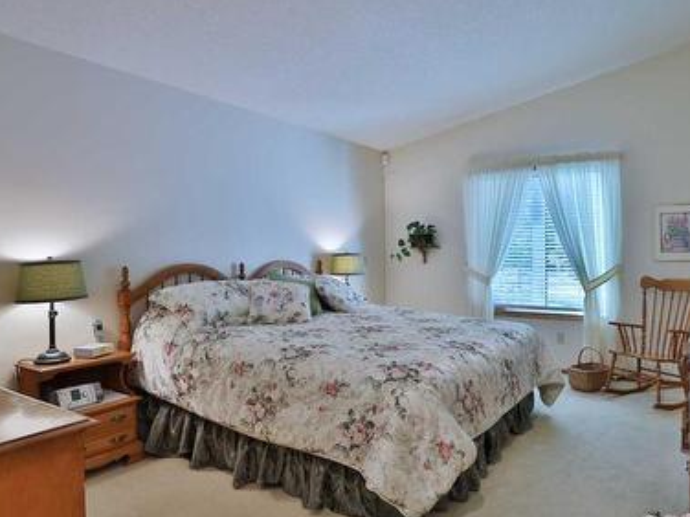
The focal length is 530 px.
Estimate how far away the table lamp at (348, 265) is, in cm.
514.1
